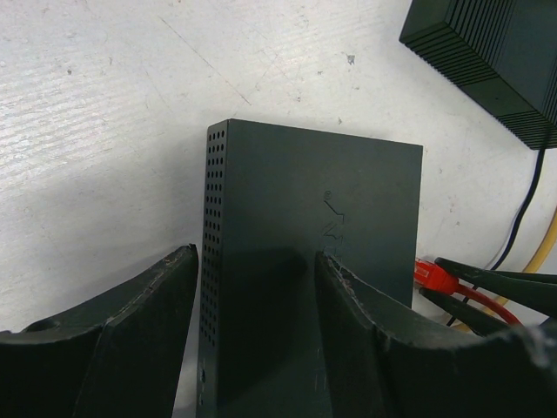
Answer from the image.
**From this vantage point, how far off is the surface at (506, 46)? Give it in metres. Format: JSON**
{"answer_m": 0.201}

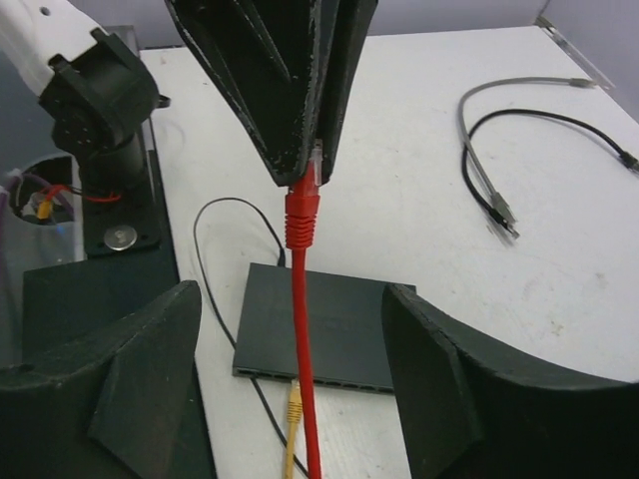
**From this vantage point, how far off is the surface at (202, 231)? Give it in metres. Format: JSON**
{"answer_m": 0.441}

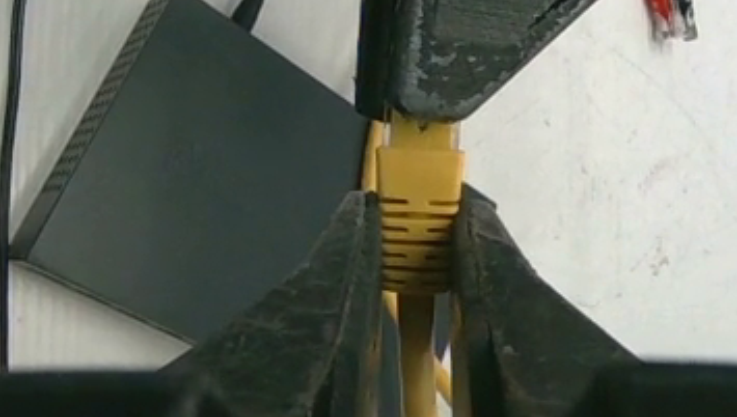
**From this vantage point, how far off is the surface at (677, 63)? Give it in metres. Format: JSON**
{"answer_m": 0.491}

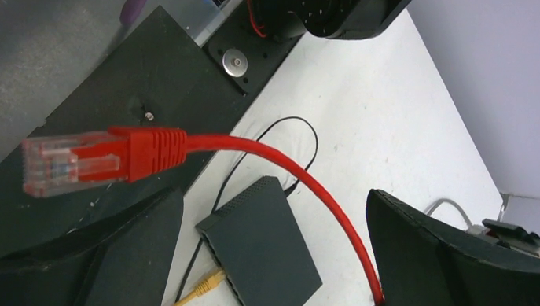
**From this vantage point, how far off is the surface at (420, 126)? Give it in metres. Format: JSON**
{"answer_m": 0.596}

